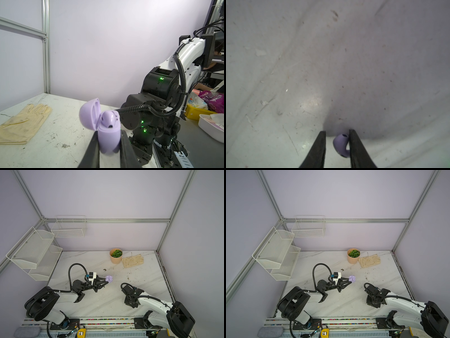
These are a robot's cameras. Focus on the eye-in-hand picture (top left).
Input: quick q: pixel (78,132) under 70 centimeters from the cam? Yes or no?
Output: Yes.
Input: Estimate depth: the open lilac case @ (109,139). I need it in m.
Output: 0.077 meters.
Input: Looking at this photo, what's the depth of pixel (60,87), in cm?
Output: 74.5 centimeters.
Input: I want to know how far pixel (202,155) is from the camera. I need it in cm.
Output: 39.7 centimeters.
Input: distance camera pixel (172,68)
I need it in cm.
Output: 24.2 centimeters.
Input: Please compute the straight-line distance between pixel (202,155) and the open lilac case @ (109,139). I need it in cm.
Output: 54.2 centimeters.
